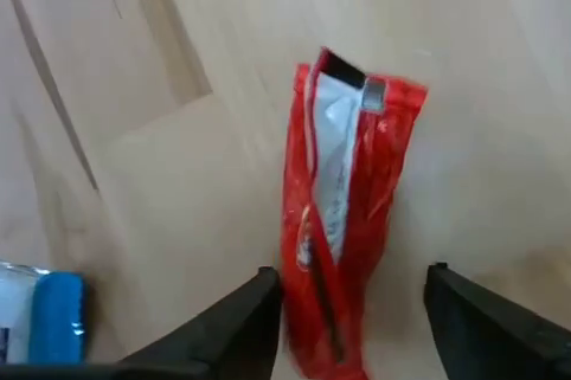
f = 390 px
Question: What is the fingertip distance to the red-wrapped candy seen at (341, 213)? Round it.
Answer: 3 centimeters

